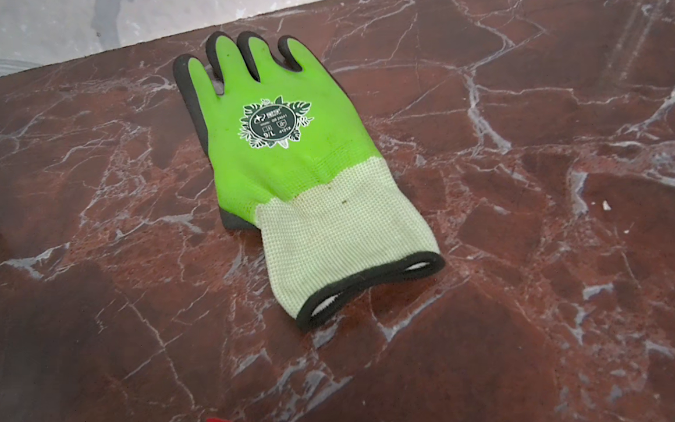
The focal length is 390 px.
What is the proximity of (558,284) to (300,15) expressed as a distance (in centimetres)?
29.6

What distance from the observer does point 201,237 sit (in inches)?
8.44

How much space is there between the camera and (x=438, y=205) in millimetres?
212

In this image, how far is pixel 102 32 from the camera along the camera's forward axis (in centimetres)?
38.2

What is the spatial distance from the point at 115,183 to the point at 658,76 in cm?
35.4

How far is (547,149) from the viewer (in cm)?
23.1

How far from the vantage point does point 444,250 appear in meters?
0.195

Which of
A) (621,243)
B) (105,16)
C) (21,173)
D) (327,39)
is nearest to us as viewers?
(621,243)

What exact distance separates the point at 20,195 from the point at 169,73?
138mm

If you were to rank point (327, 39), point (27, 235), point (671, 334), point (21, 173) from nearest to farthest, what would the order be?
1. point (671, 334)
2. point (27, 235)
3. point (21, 173)
4. point (327, 39)

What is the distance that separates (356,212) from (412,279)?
43 mm

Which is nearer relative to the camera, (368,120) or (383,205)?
(383,205)

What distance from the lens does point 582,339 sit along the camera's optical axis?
16.3 cm

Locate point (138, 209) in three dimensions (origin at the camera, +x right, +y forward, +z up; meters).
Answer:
(-0.119, 0.232, 0.000)

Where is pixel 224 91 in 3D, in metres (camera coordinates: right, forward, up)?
(-0.076, 0.266, 0.075)

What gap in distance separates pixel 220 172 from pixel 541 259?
170 millimetres

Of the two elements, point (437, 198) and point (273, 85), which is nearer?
point (437, 198)

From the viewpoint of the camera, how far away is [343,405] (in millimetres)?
155

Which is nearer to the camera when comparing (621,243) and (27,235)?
(621,243)

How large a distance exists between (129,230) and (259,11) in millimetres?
273

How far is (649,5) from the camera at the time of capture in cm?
31.2

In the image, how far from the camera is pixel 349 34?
331 millimetres

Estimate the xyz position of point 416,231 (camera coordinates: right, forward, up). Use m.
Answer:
(0.037, 0.185, -0.009)
